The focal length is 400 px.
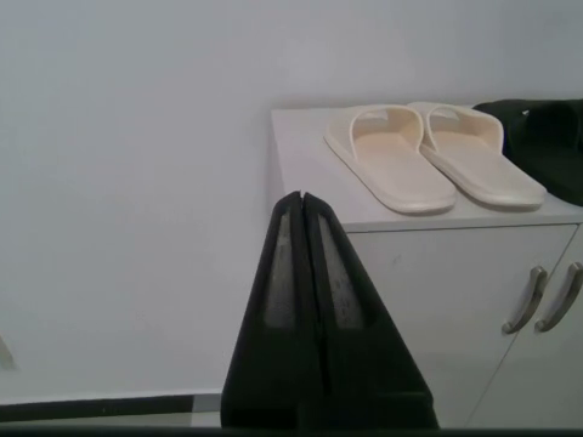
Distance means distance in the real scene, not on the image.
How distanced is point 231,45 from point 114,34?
0.459 feet

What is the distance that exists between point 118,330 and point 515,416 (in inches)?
25.72

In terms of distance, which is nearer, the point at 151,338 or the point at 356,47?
the point at 356,47

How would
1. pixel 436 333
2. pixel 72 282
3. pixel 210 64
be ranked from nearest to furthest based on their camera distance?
1. pixel 436 333
2. pixel 210 64
3. pixel 72 282

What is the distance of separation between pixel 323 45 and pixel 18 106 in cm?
39.9

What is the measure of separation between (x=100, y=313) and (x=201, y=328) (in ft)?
0.603

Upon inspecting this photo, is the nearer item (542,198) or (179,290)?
(542,198)

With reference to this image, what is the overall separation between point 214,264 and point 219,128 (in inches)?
9.30

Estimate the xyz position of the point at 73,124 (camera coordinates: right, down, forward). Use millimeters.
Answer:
(-290, -125, 507)

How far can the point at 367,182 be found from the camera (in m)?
0.352

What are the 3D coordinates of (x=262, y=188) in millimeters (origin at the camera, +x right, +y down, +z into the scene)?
(-44, -44, 592)

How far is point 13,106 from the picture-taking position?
1.593 ft

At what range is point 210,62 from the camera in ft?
1.625

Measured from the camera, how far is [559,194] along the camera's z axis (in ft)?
1.191

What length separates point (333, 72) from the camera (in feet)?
1.722

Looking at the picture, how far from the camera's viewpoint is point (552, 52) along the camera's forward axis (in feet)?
1.828

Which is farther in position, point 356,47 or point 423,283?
point 356,47

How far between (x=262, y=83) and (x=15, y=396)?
821mm

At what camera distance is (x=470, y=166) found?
0.363m

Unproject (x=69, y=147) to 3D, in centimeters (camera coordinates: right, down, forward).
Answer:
(-30.4, -9.7, 52.3)

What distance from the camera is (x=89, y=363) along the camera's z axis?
29.83 inches

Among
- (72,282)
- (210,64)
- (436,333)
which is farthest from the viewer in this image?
(72,282)

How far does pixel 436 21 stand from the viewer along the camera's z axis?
0.512 m
